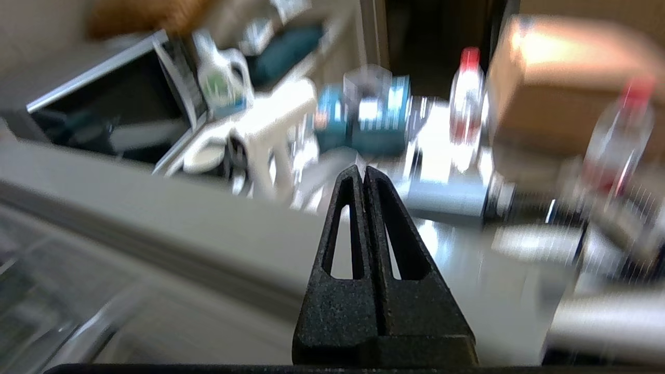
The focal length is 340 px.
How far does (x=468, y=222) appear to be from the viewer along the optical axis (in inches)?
20.35

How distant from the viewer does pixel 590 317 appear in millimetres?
390

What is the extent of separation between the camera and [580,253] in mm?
463

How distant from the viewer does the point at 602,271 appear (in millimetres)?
433

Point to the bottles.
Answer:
(617,135)

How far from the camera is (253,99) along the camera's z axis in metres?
1.17

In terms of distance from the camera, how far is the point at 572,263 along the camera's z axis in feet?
1.50

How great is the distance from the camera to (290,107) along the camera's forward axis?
2.255 ft
